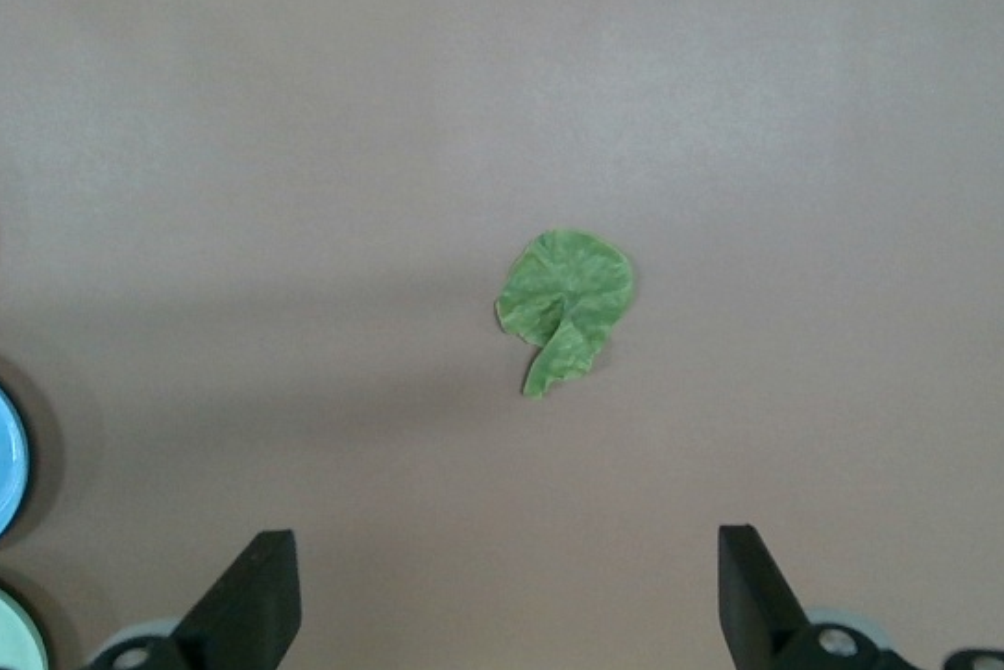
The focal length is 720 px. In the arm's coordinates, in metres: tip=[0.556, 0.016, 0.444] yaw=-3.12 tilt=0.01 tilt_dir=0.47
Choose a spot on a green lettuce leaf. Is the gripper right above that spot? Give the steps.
Green lettuce leaf: pixel (572, 284)
Spot straight below the gripper: (542, 285)
Offset right in the image ~ 0.024 m
Offset up in the image ~ 0.000 m
Image right, in the arm's axes = (cos(yaw), sin(yaw)) = (cos(-3.12), sin(-3.12)) = (-1.000, -0.022)
Image up, in the arm's axes = (-sin(yaw), cos(yaw)) = (0.022, -1.000)
Move = offset right * image right + offset up * image up = 0.024 * (-1.000, -0.022) + 0.000 * (0.022, -1.000) = (-0.024, -0.001) m
Goal = tip + move = (0.556, 0.016) + (-0.024, -0.001) = (0.532, 0.015) m
Length of the move = sqrt((-0.024)**2 + (-0.001)**2) = 0.024 m
Lined up (within 0.02 m)? 0.024 >= 0.02, so no
